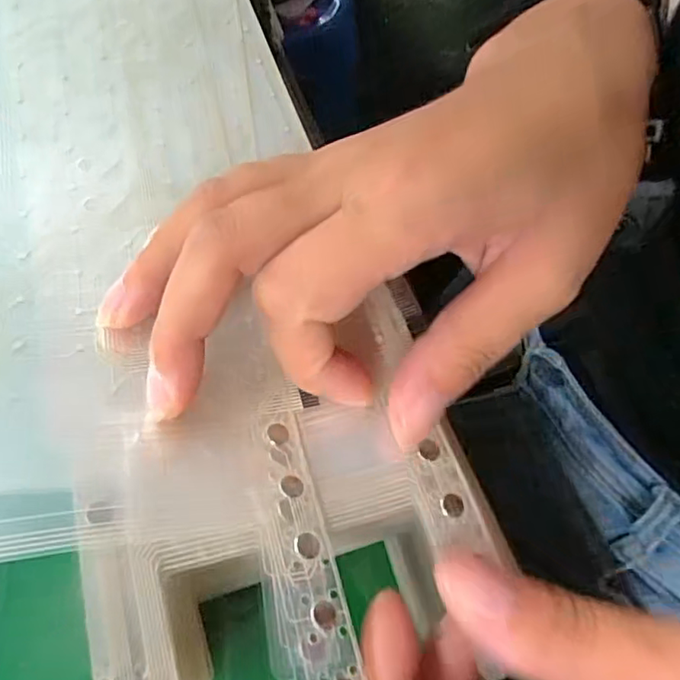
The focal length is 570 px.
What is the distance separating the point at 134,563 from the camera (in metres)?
0.117

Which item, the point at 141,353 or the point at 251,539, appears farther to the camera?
the point at 141,353

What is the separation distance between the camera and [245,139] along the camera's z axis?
0.196 m

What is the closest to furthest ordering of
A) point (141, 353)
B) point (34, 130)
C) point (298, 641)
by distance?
point (298, 641) < point (141, 353) < point (34, 130)

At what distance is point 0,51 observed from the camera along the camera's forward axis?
0.638 feet

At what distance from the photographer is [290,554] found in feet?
0.428

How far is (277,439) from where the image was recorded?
0.148 metres

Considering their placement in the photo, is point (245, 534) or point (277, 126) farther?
point (277, 126)

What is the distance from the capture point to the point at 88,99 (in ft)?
0.629

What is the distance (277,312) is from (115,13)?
6.65 inches

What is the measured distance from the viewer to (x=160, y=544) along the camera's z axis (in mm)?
121

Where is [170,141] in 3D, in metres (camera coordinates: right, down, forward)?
(-0.061, -0.070, 0.191)

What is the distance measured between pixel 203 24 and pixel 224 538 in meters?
0.194

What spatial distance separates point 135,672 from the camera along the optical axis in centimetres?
10.5

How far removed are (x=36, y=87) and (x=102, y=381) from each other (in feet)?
0.412

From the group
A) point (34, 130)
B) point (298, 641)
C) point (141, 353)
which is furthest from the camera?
point (34, 130)

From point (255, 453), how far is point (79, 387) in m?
0.049

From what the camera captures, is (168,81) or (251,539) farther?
(168,81)

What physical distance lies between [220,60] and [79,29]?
2.32 inches

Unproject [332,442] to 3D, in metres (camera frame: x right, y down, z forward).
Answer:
(-0.004, 0.027, 0.154)

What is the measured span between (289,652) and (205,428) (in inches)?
2.12

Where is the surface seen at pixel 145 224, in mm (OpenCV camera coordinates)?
(-64, -37, 175)

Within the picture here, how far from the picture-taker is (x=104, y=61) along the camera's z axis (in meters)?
0.200
